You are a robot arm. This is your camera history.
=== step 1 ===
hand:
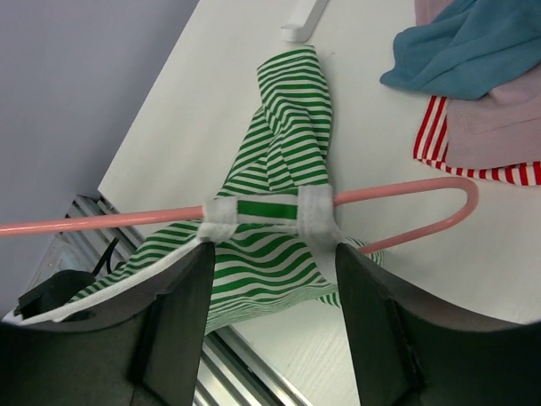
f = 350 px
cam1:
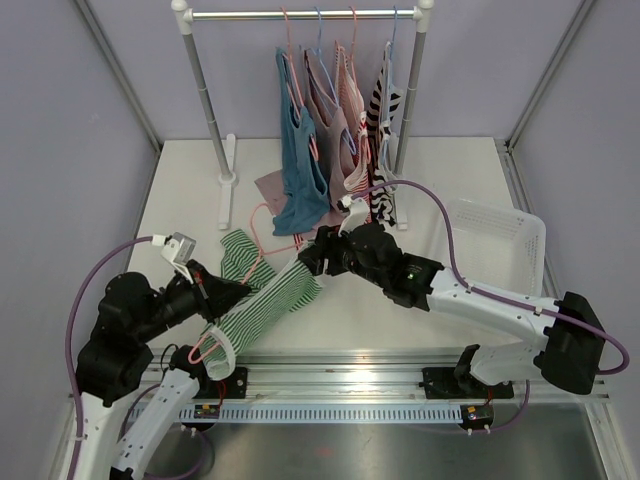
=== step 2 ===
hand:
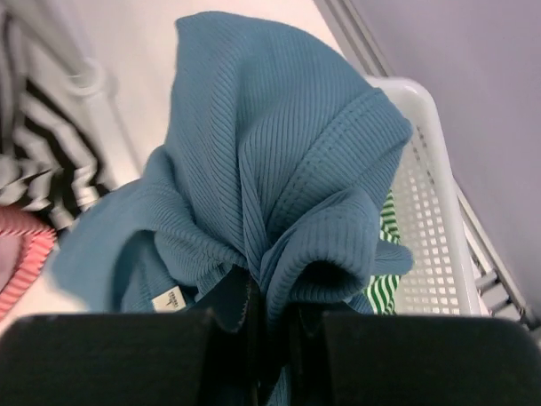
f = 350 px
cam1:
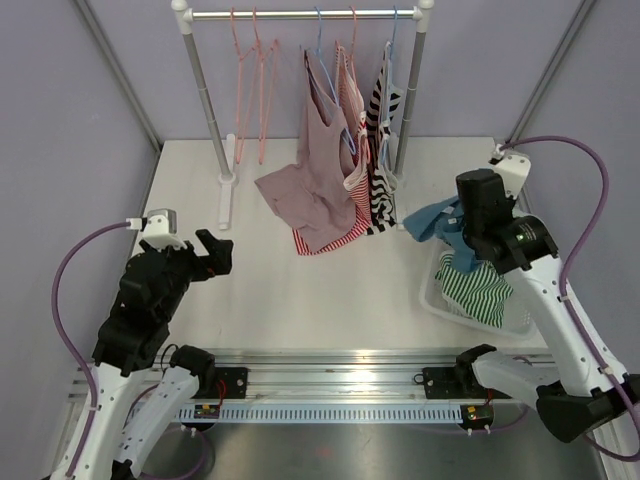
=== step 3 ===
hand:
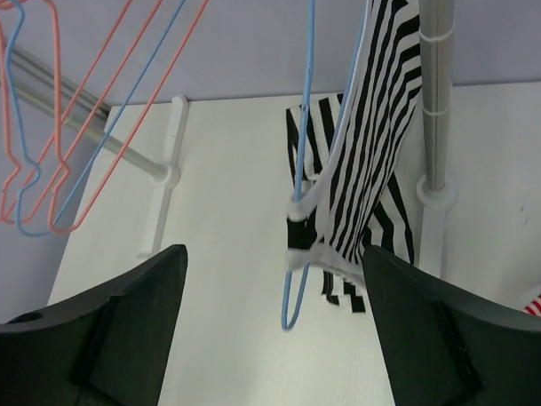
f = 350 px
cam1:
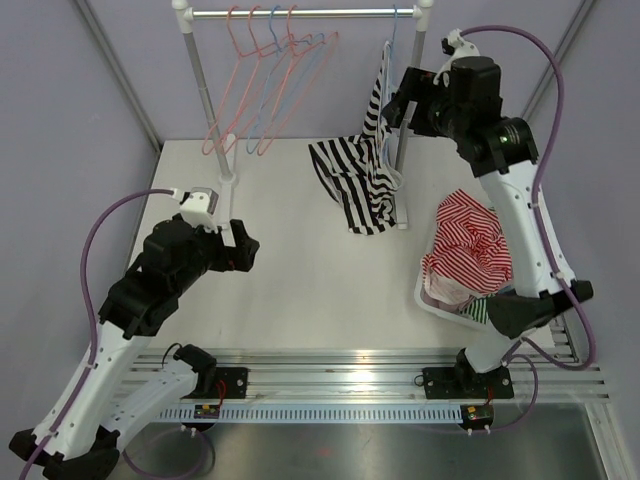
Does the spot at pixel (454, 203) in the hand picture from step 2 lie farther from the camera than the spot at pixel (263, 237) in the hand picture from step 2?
yes
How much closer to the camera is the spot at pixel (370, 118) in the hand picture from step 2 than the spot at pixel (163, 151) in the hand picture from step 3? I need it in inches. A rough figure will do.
25 inches
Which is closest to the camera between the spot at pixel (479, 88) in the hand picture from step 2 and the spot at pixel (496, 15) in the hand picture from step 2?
the spot at pixel (496, 15) in the hand picture from step 2
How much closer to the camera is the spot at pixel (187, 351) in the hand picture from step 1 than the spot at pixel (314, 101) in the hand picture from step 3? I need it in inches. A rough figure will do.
22 inches
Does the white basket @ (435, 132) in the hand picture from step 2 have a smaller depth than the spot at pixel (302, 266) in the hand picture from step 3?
no
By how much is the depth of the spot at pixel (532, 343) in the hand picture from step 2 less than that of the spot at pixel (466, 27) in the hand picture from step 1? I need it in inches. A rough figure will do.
11 inches
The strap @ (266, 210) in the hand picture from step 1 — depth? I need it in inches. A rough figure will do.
5 inches
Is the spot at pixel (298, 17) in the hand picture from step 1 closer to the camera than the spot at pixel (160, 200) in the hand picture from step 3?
yes
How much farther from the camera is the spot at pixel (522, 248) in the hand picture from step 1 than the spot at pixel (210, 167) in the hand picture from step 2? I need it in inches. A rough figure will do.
6 inches
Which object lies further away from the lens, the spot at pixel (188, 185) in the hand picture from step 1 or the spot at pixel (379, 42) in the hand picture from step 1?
the spot at pixel (188, 185) in the hand picture from step 1
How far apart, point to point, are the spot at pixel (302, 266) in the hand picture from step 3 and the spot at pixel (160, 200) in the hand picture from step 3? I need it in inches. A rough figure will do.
22 inches
